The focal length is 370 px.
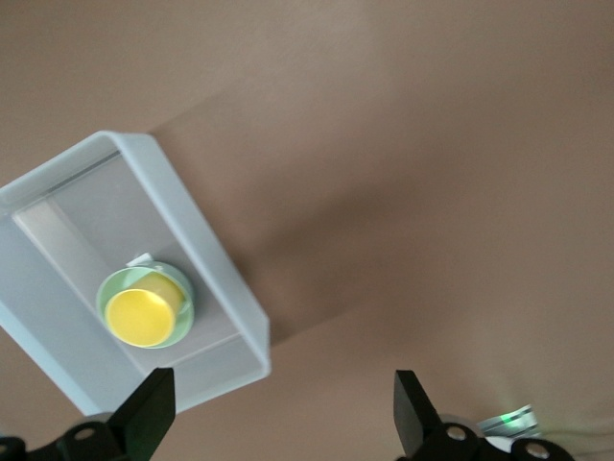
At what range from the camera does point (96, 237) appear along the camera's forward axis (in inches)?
19.28

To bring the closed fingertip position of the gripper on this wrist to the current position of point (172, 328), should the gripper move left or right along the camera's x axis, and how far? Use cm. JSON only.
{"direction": "left", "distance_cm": 15.0}

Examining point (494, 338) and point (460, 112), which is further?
point (494, 338)

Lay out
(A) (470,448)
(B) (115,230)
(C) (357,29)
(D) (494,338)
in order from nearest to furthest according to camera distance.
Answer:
(A) (470,448), (C) (357,29), (B) (115,230), (D) (494,338)

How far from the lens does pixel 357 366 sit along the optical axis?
56.8 cm

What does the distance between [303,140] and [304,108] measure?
3.8 cm

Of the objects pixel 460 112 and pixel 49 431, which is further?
pixel 49 431

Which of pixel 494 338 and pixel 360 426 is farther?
pixel 360 426

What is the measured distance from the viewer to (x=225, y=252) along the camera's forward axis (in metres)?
0.501

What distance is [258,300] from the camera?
1.730 ft

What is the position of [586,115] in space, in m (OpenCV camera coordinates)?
(0.334, -0.143, 0.445)

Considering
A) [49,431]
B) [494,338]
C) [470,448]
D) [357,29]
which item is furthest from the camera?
[49,431]

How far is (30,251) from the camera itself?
480 millimetres

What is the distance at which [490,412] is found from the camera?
0.603m

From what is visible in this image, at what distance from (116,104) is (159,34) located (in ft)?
0.314

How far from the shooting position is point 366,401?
59.2 cm

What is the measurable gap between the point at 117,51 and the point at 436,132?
0.382 metres

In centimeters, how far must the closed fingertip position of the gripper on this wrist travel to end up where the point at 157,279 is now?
33.2

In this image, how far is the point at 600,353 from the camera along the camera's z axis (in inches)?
22.23

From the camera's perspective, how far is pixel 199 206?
0.480 meters

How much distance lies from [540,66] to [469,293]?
0.976 feet

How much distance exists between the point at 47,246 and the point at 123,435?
0.484 m

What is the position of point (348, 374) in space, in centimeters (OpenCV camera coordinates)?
(6.0, 21.5, 57.3)

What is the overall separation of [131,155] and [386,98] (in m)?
0.286

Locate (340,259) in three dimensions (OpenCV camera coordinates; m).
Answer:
(0.041, 0.034, 0.507)

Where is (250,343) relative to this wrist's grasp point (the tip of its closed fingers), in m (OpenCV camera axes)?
(-0.059, 0.065, 0.272)

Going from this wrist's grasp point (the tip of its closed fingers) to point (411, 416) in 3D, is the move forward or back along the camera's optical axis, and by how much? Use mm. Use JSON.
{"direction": "back", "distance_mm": 42}
